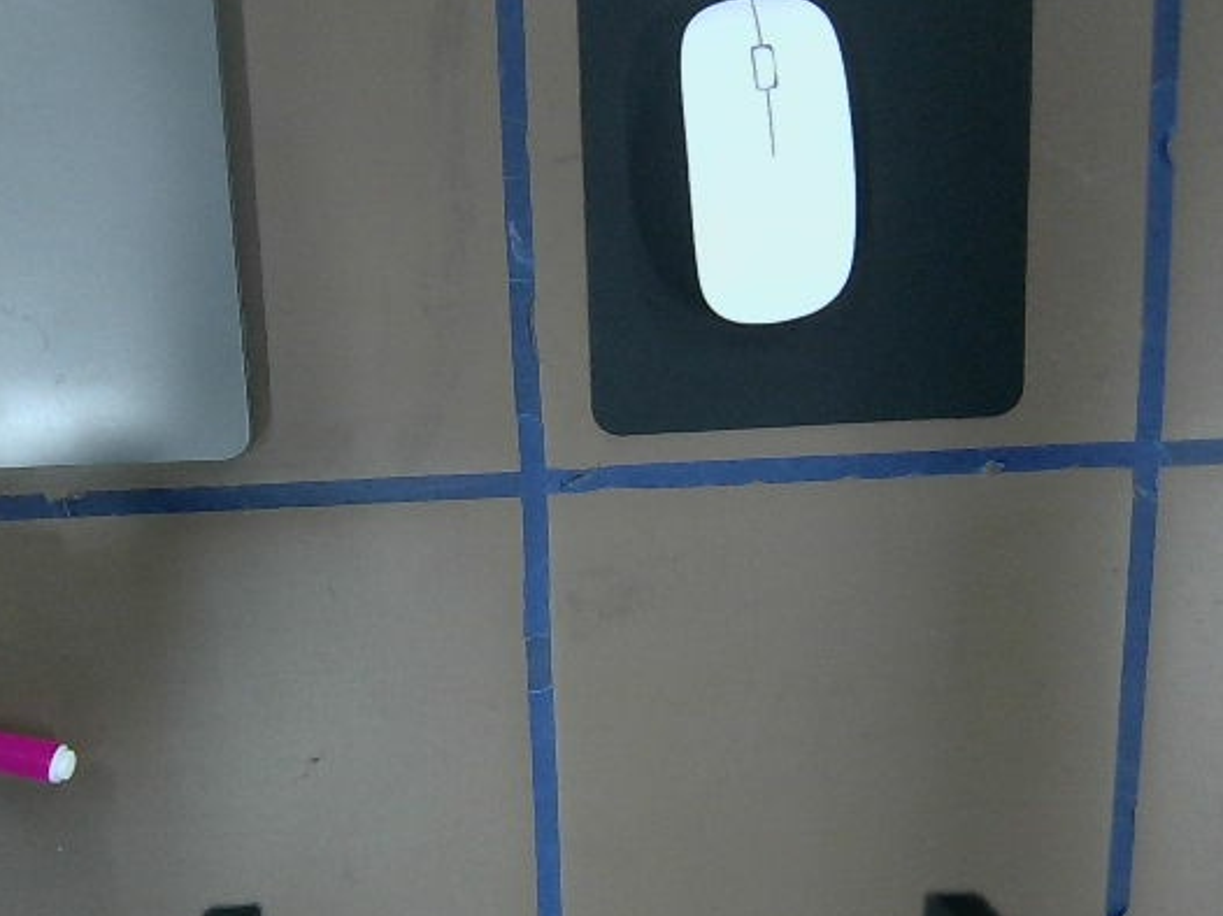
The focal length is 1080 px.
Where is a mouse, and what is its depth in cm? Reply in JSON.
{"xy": [768, 126], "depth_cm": 37.4}
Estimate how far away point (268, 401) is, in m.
0.41
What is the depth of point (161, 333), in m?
0.40
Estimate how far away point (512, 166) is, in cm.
39.9
